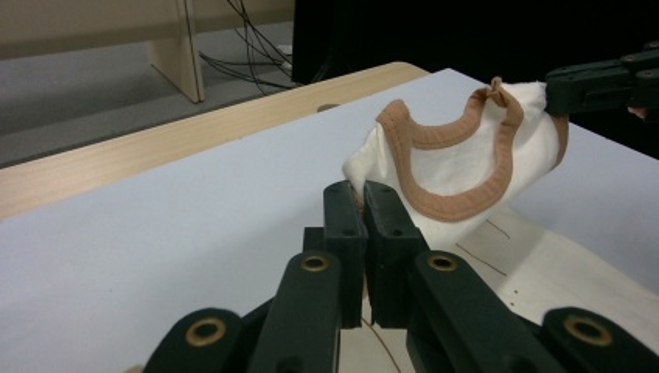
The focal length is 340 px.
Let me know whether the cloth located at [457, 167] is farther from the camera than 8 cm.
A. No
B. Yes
B
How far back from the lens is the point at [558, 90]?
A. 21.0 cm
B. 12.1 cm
A
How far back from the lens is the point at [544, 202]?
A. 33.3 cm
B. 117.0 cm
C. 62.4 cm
A
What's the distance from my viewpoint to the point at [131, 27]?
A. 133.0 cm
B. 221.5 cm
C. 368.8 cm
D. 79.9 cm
A
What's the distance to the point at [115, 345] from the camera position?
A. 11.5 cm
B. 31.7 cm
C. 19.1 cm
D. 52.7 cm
C
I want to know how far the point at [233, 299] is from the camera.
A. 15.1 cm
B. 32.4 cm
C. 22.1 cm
C
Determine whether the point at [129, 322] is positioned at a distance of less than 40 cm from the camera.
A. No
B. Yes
B
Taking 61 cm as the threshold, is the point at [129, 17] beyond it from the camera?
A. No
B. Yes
B
